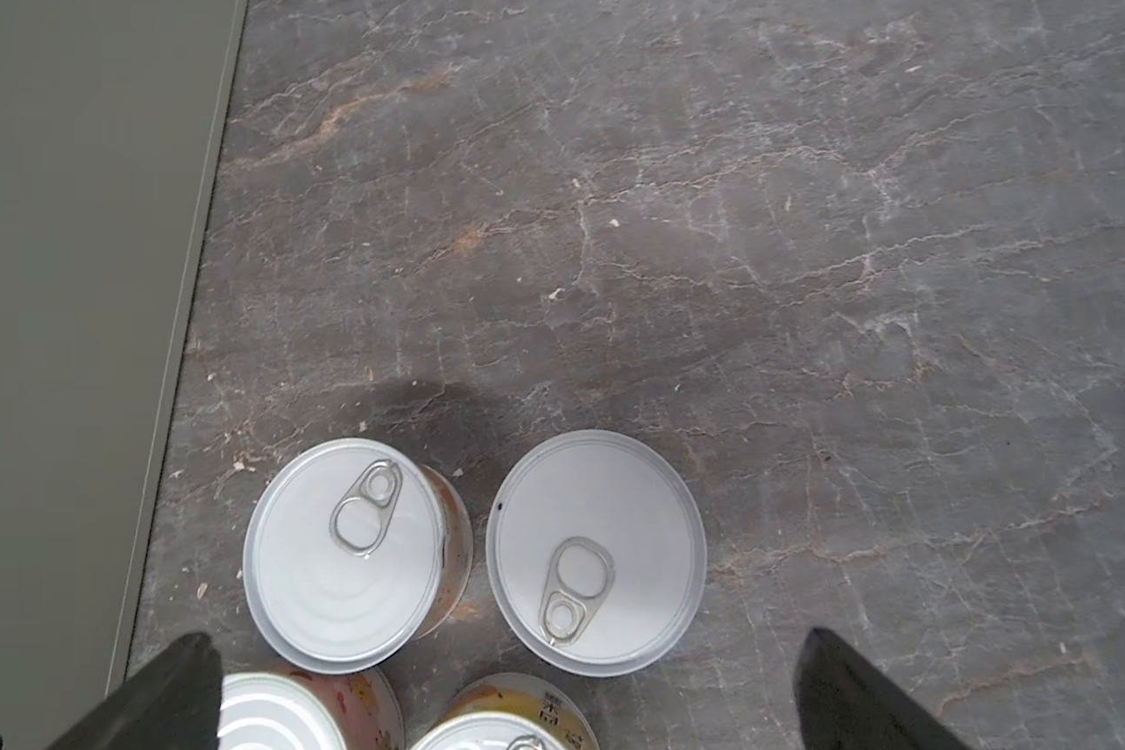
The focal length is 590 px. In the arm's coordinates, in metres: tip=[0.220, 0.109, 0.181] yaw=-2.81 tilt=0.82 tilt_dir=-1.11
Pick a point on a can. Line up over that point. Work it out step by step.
Can: pixel (357, 545)
Spot straight below the gripper: (548, 616)
Offset right in the image ~ -0.070 m
Offset up in the image ~ 0.022 m
Image right, in the arm's axes = (cos(yaw), sin(yaw)) = (cos(-2.81), sin(-2.81)) = (-0.946, -0.326)
Image up, in the arm's axes = (-sin(yaw), cos(yaw)) = (0.326, -0.946)
Move = offset right * image right + offset up * image up = -0.070 * (-0.946, -0.326) + 0.022 * (0.326, -0.946) = (0.073, 0.002) m
New position = tip + move = (0.220, 0.109) + (0.073, 0.002) = (0.293, 0.111) m
Distance to move = sqrt(0.073**2 + 0.002**2) = 0.073 m
Lined up before the move (within 0.02 m)? 0.073 >= 0.02, so no
